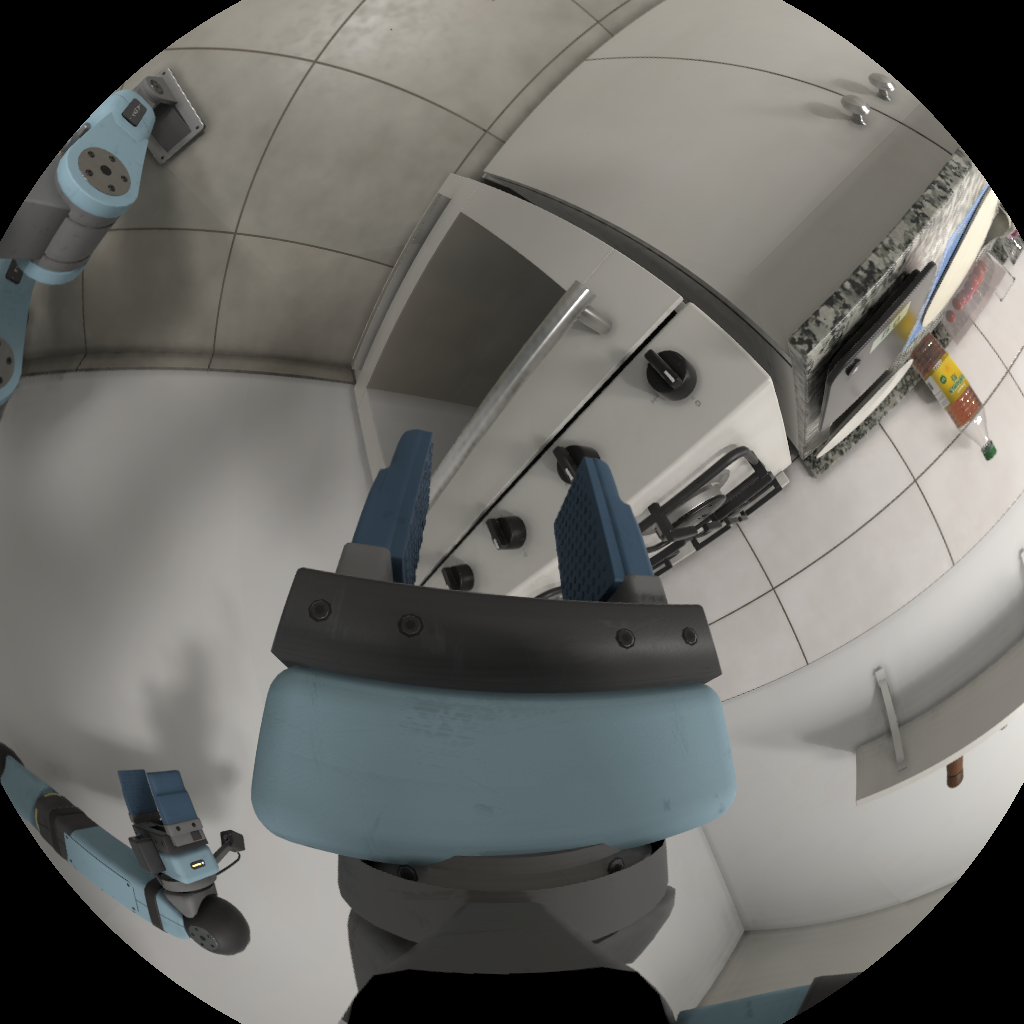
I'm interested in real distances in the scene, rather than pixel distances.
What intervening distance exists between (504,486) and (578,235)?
305 millimetres

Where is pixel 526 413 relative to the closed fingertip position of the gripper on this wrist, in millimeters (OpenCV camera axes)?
(20, -95, 234)

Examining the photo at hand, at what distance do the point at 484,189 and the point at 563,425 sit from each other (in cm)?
48.8

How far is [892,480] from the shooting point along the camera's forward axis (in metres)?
0.412

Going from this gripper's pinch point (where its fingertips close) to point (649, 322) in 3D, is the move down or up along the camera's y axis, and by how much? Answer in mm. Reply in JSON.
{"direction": "up", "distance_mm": 152}

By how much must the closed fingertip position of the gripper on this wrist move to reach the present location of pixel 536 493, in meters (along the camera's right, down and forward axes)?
(0.030, -0.008, 0.234)

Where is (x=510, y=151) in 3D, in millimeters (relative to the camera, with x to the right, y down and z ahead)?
(-3, -711, 424)

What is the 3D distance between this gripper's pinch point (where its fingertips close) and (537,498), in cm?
23.6

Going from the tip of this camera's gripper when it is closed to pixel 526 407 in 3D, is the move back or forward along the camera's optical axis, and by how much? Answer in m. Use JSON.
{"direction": "forward", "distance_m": 0.234}

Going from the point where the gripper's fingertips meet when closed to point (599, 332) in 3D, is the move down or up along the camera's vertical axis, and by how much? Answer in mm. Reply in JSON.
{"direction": "up", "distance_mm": 154}

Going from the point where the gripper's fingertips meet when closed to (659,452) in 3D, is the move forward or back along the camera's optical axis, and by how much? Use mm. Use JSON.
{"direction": "forward", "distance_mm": 133}

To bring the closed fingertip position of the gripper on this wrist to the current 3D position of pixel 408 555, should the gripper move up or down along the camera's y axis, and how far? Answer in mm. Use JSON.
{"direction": "down", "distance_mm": 22}

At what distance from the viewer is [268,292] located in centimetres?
62.1

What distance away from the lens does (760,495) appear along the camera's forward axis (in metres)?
0.613

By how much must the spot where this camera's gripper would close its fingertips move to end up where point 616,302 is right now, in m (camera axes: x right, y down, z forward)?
(0.102, -0.184, 0.144)

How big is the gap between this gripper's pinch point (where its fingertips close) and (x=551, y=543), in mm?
229

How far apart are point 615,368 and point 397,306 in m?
0.580

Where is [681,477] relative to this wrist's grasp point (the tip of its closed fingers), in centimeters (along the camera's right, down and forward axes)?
(15.7, -2.0, 15.8)

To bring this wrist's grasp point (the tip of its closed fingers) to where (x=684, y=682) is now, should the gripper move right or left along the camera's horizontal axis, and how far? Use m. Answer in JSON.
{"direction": "right", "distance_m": 0.042}

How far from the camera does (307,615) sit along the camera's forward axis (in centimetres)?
5.5
